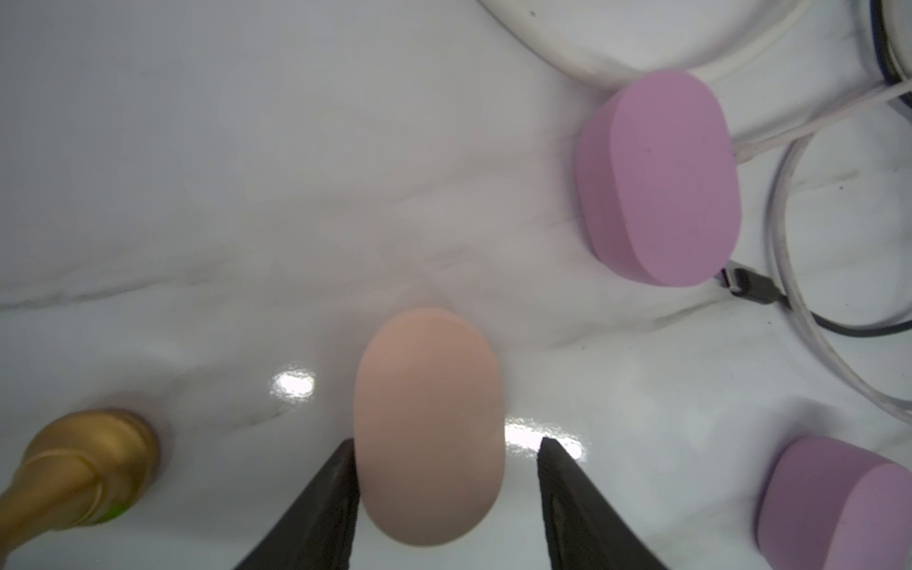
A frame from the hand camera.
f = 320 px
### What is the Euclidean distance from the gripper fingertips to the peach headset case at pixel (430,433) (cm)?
Right now, the peach headset case at pixel (430,433) is 1.8 cm from the gripper tips.

